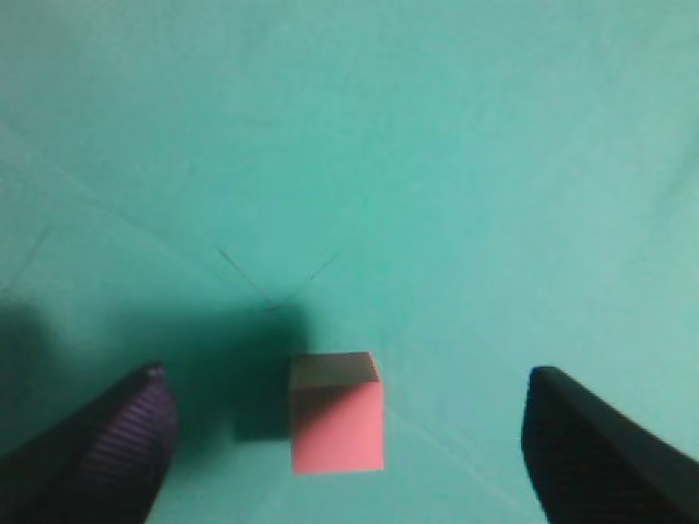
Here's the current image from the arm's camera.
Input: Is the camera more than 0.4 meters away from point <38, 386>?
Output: no
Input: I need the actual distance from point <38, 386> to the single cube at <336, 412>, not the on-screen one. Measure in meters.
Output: 0.109
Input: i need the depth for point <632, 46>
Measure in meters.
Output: 0.199
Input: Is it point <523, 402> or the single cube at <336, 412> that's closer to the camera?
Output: single cube at <336, 412>
